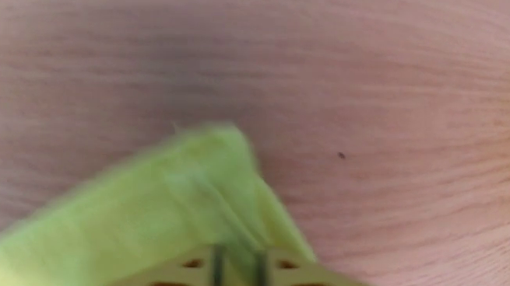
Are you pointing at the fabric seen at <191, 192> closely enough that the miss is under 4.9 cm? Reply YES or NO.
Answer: YES
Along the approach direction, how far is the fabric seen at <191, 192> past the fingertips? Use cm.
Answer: About 1.6 cm
